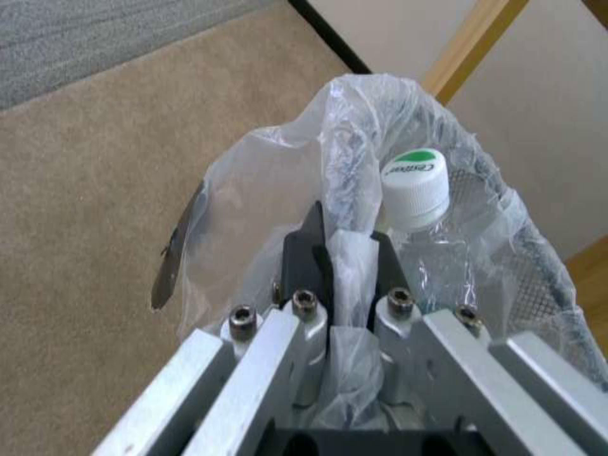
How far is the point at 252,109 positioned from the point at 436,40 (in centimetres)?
70.7

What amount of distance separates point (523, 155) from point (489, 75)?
259 millimetres

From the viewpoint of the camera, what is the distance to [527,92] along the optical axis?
1.016 metres

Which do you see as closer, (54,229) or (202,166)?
(54,229)

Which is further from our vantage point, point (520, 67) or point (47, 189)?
point (520, 67)

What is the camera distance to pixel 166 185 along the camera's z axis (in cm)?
54.7

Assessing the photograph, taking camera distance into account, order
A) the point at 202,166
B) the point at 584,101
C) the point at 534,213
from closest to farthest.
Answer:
the point at 202,166 < the point at 584,101 < the point at 534,213

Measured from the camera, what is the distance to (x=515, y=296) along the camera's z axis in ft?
0.673

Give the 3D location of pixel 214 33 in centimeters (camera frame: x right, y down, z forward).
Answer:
(-24.3, -40.3, 82.7)

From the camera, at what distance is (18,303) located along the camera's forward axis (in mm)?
369

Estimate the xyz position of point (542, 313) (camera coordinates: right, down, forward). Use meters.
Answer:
(0.156, 0.040, 0.198)

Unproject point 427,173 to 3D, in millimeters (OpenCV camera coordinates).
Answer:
(60, -21, 147)

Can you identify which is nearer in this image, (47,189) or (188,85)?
(47,189)

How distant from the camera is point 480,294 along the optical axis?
21.0 centimetres

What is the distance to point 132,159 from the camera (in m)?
0.534

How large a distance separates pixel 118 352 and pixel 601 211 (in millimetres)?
1476

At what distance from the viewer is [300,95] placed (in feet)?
2.996

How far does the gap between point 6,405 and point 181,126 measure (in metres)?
0.430

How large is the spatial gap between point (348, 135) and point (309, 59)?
101.8cm

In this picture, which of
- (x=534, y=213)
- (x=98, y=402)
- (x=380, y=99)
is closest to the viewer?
(x=380, y=99)

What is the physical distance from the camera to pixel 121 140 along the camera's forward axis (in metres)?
0.539

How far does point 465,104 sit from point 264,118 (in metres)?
0.766

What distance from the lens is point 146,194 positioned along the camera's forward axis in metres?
0.519
